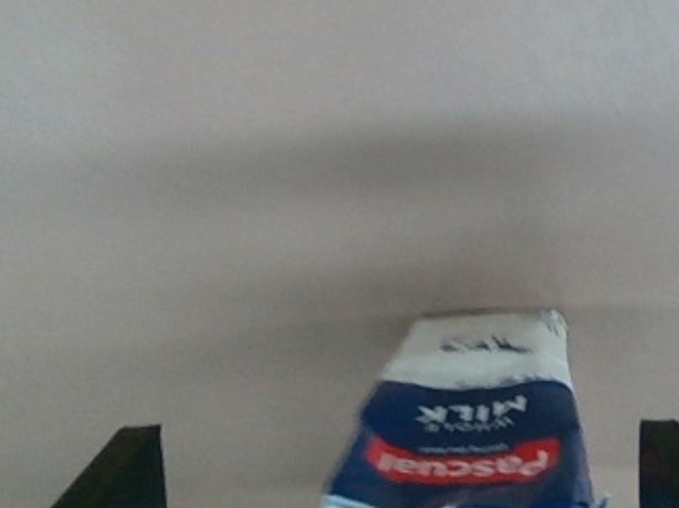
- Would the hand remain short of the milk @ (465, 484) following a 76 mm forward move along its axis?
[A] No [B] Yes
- A
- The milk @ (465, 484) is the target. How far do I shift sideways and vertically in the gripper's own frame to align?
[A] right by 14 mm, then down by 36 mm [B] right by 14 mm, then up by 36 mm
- A
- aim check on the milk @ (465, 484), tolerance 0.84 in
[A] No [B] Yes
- A
